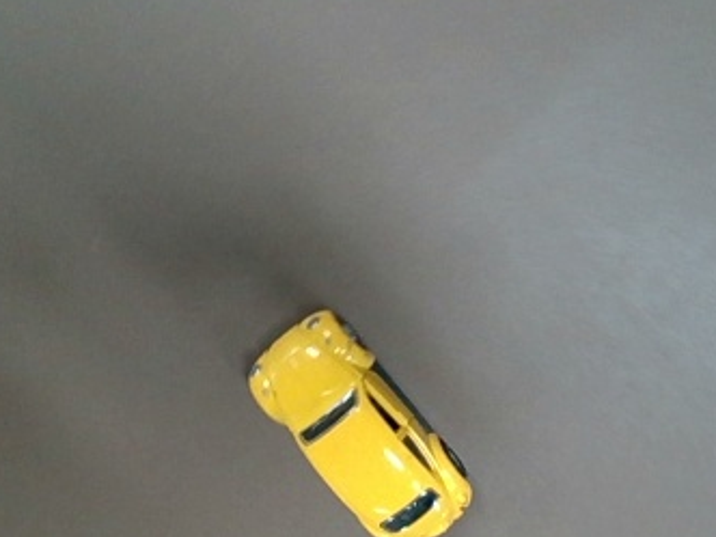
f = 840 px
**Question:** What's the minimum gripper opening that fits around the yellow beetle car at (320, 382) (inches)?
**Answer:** 1.8 in

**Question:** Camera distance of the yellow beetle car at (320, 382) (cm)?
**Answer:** 31.6 cm

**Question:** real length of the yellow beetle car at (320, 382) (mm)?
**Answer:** 98 mm

